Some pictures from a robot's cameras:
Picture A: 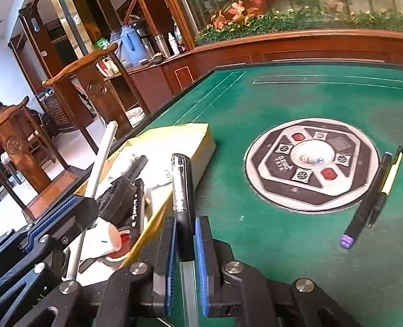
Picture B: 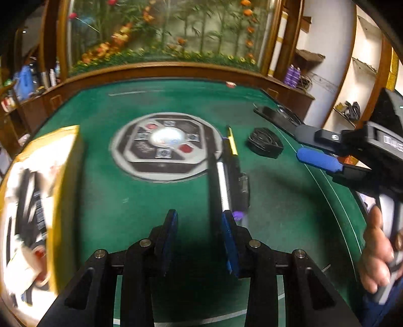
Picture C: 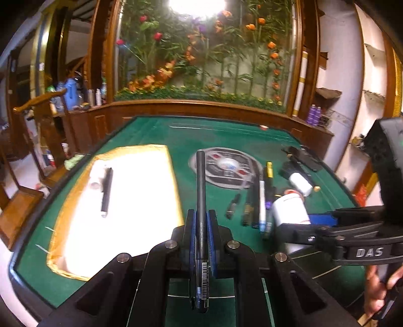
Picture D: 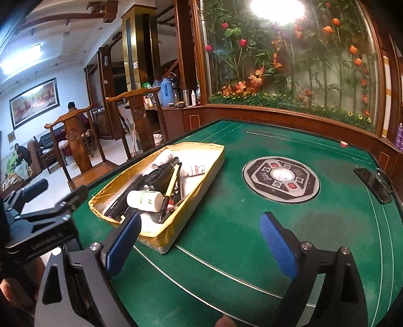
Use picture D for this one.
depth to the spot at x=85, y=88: 329.0 cm.
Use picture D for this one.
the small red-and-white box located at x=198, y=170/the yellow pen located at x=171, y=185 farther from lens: The small red-and-white box.
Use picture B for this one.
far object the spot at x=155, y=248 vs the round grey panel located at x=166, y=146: The round grey panel located at x=166, y=146.
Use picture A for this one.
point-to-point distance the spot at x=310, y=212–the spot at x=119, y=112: 110.8 cm.
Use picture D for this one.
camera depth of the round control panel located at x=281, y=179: 31.5 cm.
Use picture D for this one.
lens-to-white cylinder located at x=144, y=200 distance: 22.6 cm.
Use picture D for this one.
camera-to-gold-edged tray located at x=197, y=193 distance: 24.1 cm.
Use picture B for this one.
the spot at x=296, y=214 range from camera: 18.2 cm.
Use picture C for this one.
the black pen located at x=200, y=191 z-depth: 13.2 cm.
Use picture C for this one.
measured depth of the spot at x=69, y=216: 17.9 cm.
